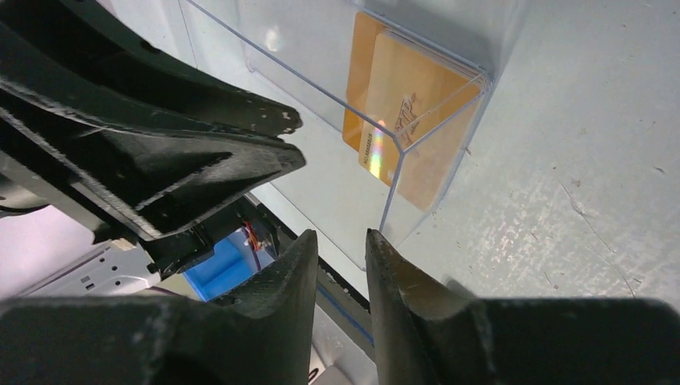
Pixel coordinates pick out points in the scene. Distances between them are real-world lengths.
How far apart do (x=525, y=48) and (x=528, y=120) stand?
29 millimetres

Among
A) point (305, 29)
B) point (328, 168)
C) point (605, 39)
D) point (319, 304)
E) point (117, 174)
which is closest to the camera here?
point (605, 39)

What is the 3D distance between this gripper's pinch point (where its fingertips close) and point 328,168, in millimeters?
137

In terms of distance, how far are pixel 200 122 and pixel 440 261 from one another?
173 mm

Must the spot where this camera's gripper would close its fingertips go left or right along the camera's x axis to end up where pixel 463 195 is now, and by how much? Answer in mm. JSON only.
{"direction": "right", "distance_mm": 66}

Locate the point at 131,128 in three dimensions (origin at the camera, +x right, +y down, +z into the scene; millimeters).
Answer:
(-81, -25, 131)

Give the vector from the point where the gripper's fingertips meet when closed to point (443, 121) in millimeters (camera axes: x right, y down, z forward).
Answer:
(45, -49, 4)

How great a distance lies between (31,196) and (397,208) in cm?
19.3

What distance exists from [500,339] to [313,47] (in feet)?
0.695

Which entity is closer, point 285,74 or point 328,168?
point 285,74

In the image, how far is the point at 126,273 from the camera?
413mm

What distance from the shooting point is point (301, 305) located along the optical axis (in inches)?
3.53

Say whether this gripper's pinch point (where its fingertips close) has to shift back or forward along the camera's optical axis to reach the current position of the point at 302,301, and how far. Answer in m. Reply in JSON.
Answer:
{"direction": "back", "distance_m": 0.058}

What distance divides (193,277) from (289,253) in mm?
693

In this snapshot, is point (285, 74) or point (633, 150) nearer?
point (633, 150)

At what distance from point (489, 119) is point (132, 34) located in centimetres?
16.9

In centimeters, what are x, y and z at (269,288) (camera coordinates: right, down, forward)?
(-1.7, 2.2, 8.1)

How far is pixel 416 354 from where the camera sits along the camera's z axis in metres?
0.054

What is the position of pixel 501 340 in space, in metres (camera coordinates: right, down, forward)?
(0.015, 0.014, 0.032)

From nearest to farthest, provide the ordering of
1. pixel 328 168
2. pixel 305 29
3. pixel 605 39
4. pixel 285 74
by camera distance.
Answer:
pixel 605 39 < pixel 305 29 < pixel 285 74 < pixel 328 168

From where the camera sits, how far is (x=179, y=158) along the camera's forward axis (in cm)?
15.5

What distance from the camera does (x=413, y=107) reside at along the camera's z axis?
17.0 cm

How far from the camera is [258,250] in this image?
569mm

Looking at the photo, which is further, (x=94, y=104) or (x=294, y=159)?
(x=294, y=159)

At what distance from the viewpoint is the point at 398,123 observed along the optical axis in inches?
7.27

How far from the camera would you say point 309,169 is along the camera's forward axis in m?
0.306

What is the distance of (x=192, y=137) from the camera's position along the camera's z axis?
14.5 centimetres
